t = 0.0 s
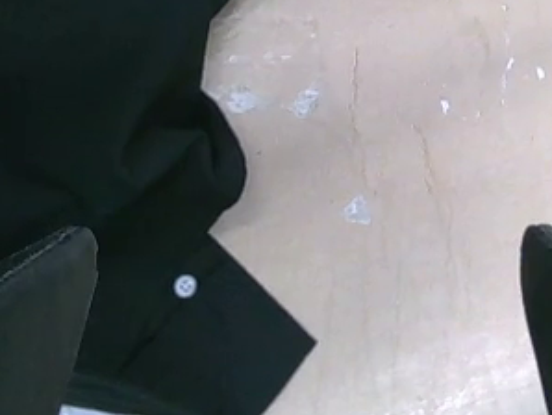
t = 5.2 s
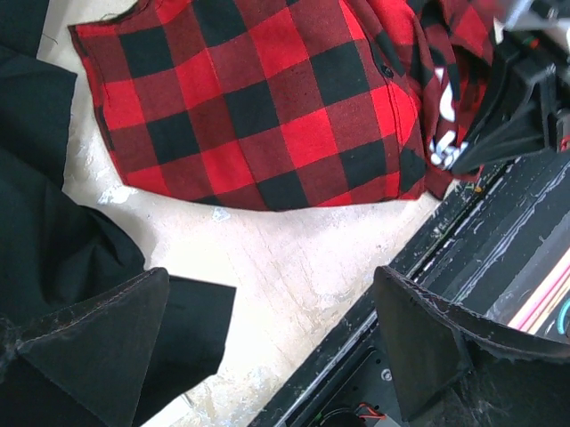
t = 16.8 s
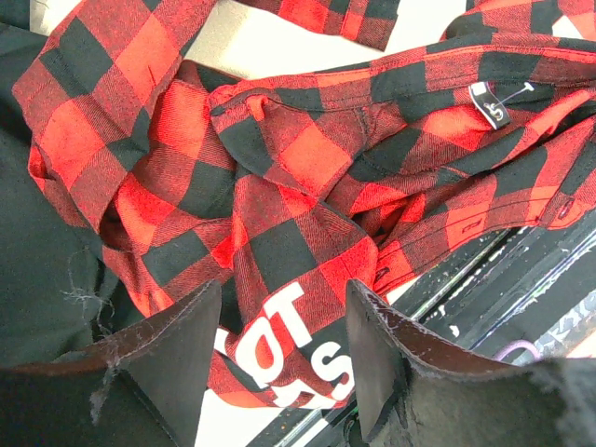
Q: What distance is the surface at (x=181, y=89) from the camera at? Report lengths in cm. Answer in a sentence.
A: It's roughly 21.1 centimeters from the lens.
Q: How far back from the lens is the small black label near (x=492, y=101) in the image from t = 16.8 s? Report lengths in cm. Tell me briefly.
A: Estimated at 24.4 centimeters.
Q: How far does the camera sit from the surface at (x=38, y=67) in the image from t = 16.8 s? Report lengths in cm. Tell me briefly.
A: Roughly 22.1 centimeters.
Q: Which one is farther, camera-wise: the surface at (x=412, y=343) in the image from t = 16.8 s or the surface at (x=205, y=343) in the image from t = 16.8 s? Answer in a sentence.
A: The farther one is the surface at (x=205, y=343) in the image from t = 16.8 s.
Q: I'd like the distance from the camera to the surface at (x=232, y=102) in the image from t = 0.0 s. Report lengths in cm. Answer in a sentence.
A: The surface at (x=232, y=102) in the image from t = 0.0 s sits about 40.7 centimeters away.
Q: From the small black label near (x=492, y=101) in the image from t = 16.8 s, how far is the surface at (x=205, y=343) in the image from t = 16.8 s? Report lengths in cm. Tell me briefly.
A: Roughly 23.8 centimeters.
